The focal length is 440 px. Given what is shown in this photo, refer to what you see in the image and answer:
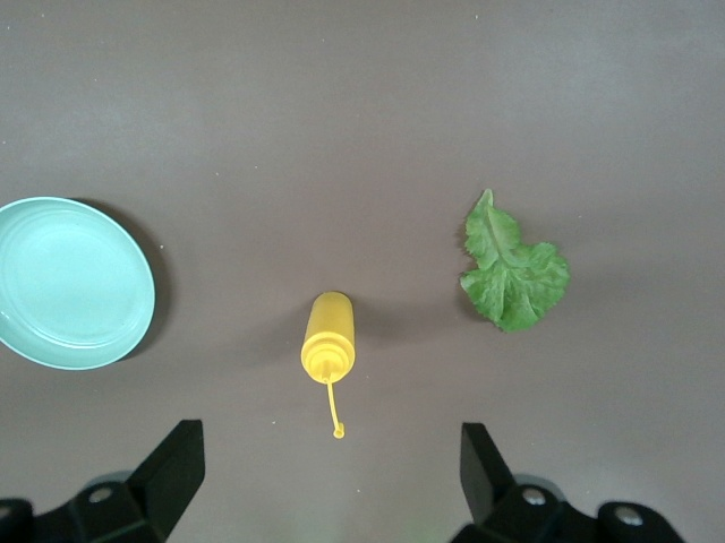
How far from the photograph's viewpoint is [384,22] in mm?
445

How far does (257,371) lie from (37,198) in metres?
0.302

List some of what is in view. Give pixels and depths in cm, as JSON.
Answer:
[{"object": "ruffled green lettuce leaf", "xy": [515, 272], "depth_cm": 50.9}, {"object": "mint-green plate", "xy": [68, 283], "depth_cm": 49.7}, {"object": "yellow squeeze bottle", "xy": [329, 337], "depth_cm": 38.3}]

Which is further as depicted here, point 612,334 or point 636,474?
point 636,474

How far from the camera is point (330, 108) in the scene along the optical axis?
46.5 cm

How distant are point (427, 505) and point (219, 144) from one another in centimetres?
53.7

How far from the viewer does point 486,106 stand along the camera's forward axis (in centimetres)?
47.0

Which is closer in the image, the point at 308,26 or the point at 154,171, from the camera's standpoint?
the point at 308,26

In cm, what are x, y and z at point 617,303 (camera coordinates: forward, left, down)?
(53.5, -31.0, 3.7)

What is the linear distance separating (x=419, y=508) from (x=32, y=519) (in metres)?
0.588

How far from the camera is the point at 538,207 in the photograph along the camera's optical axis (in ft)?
1.641

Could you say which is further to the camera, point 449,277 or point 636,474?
point 636,474

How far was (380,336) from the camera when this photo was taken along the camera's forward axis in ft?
1.754

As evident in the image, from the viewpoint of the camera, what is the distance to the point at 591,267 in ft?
1.710

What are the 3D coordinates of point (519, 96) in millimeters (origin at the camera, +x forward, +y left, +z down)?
(469, -166, -190)

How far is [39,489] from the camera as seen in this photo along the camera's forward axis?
57.3 cm

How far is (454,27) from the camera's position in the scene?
1.474 feet

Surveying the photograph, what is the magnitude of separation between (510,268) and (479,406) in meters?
0.188
